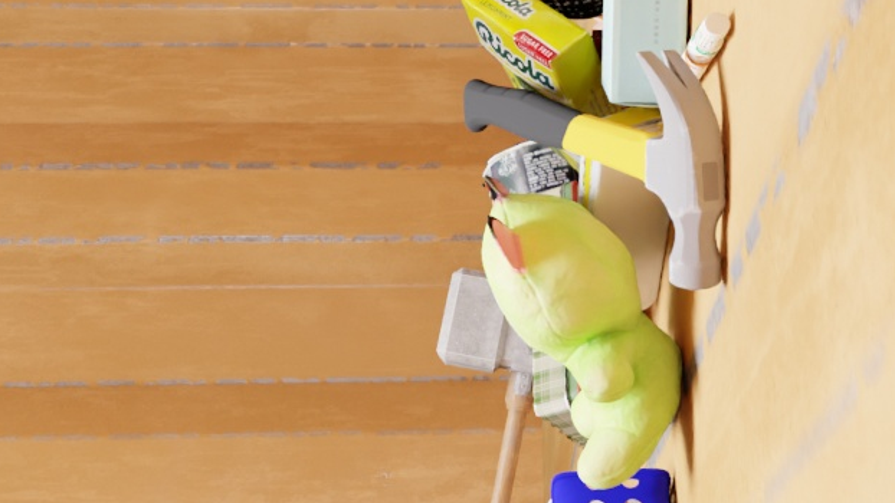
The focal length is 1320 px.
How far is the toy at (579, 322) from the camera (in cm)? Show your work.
Opposite edges: (498, 189), (633, 474)
True size across the view ≈ 20.9 cm
Size in pixels = √((633 − 498)² + (474 − 189)²) = 315 px
Depth = focal length × true size ÷ size in pixels = 1320 × 20.9 ÷ 315 = 87.6 cm
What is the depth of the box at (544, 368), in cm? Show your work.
Opposite edges: (563, 184), (571, 441)
True size across the view ≈ 20.8 cm
Size in pixels = √((571 − 563)² + (441 − 184)²) = 257 px
Depth = focal length × true size ÷ size in pixels = 1320 × 20.8 ÷ 257 = 106.8 cm
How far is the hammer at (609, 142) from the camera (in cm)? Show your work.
Opposite edges: (468, 83), (721, 278)
True size across the view ≈ 20.7 cm
Size in pixels = √((721 − 468)² + (278 − 83)²) = 319 px
Depth = focal length × true size ÷ size in pixels = 1320 × 20.7 ÷ 319 = 85.7 cm
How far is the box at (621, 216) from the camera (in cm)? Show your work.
Opposite edges: (628, 108), (644, 309)
True size across the view ≈ 14.4 cm
Size in pixels = √((644 − 628)² + (309 − 108)²) = 202 px
Depth = focal length × true size ÷ size in pixels = 1320 × 14.4 ÷ 202 = 94.1 cm
